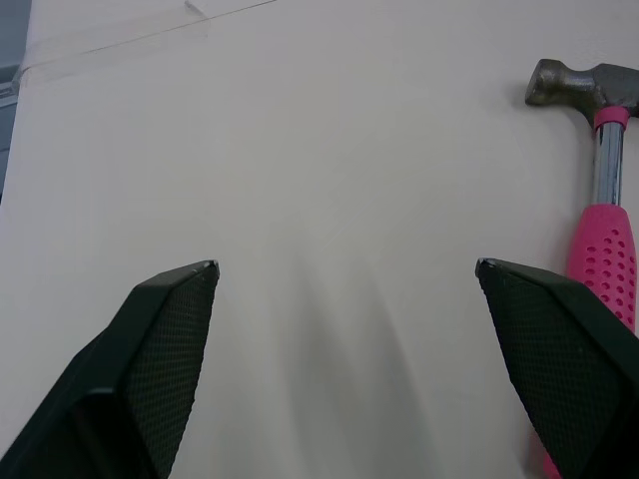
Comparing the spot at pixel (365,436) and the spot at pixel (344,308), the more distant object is the spot at pixel (344,308).
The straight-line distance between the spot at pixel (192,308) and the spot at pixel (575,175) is 0.17 meters.
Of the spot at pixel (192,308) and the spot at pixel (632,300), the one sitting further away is the spot at pixel (632,300).
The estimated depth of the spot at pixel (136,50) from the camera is 0.26 meters.
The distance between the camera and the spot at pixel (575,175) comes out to 0.17 meters.
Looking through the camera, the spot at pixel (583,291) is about 0.07 meters away.
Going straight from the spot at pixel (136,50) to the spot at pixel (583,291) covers 0.29 meters.
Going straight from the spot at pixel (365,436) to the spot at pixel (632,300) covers 0.10 meters.
